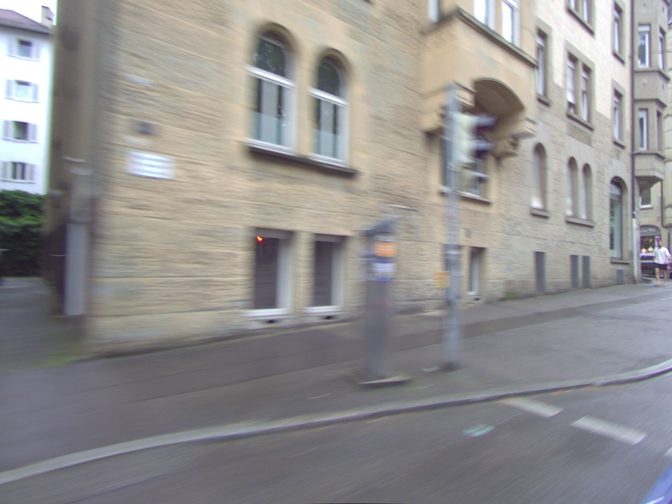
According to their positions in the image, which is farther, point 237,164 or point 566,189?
point 566,189

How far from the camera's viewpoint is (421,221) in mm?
8661

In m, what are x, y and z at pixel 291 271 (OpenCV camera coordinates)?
(-0.74, 0.32, 7.08)

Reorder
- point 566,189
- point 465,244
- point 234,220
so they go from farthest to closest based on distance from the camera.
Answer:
point 566,189 → point 465,244 → point 234,220

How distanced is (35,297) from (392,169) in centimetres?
931

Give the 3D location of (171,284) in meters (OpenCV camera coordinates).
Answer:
(-2.17, 0.42, 5.64)

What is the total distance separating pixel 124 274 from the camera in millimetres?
5328

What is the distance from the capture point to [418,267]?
8.54 metres

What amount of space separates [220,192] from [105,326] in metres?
2.22

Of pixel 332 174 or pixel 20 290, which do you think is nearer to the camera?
pixel 332 174

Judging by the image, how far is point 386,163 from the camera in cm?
812

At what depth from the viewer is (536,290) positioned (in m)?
11.5

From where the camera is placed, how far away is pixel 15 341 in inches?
253

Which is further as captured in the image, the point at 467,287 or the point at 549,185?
the point at 549,185

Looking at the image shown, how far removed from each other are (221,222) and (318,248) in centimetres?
216

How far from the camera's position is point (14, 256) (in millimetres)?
19121

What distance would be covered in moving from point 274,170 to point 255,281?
1807mm

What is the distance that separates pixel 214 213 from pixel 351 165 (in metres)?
2.81

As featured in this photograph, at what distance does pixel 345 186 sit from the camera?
7475 mm

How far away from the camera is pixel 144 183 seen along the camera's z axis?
18.0 feet

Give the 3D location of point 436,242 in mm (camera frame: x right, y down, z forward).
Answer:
(2196, -201, 8992)

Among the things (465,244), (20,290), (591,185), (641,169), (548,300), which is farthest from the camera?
(641,169)

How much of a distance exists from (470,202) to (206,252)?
21.0 ft
